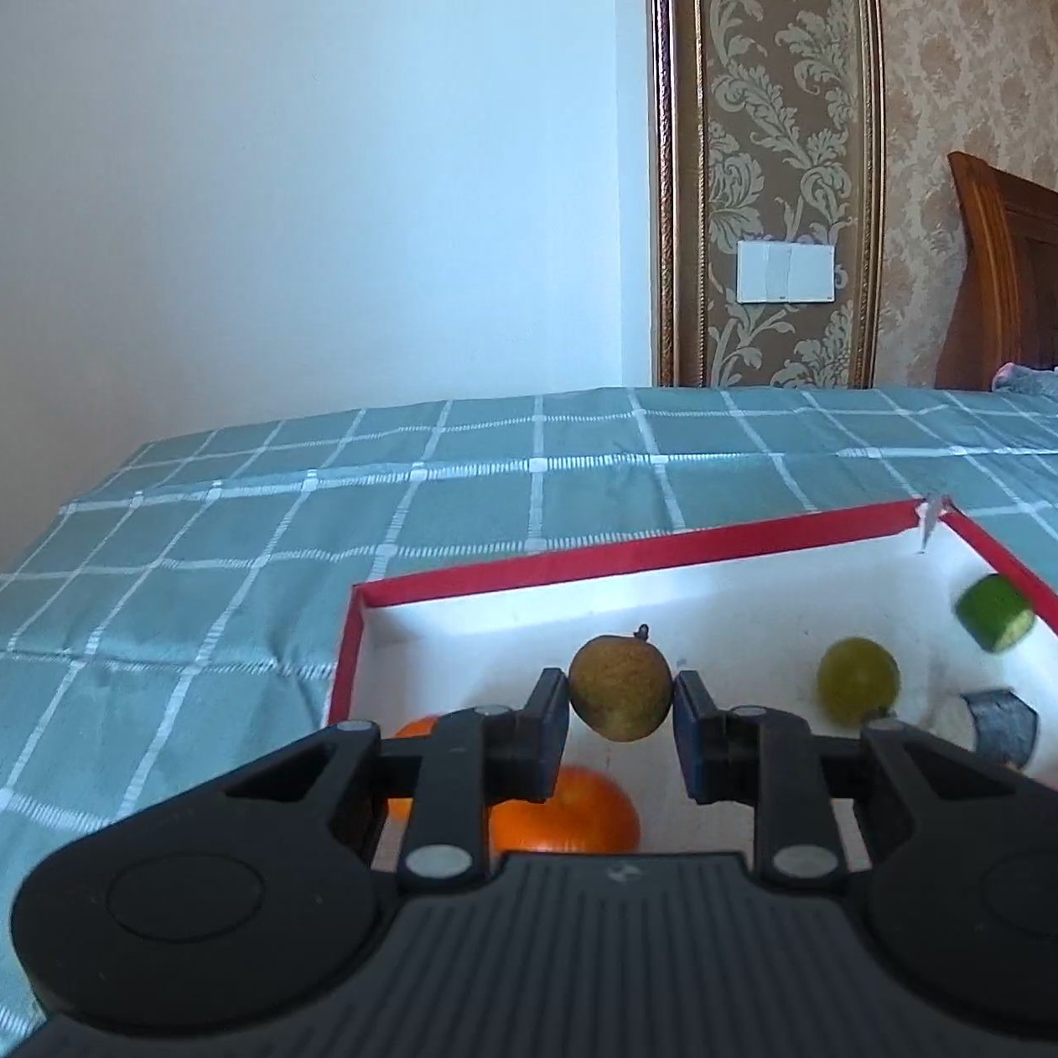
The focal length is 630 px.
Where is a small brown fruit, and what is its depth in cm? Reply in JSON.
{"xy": [619, 675], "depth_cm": 14.1}
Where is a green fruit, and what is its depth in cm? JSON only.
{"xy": [856, 675], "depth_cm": 22.4}
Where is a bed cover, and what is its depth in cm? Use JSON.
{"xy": [158, 645], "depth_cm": 27.0}
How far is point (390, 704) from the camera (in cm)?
24.5
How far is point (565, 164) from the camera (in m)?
0.730
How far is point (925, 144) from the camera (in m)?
0.869
